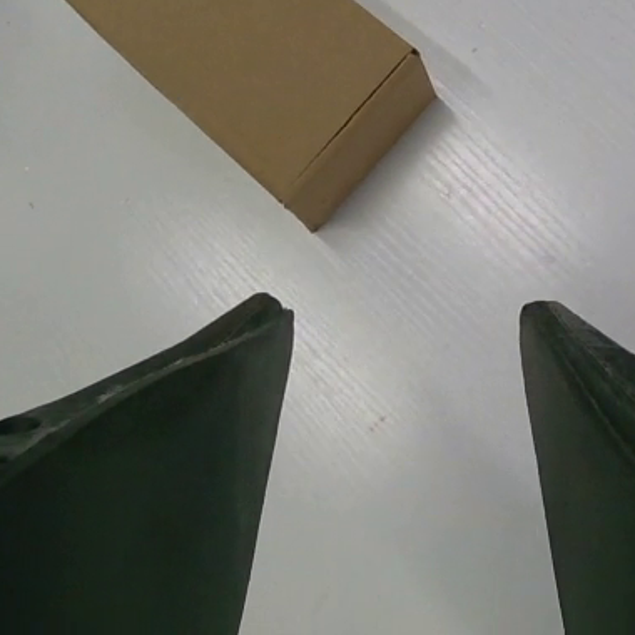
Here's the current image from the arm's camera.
| the box located at x=274, y=62 approach depth from the gripper tips | 0.171 metres |
| required lateral move for the box located at x=274, y=62 | Left |
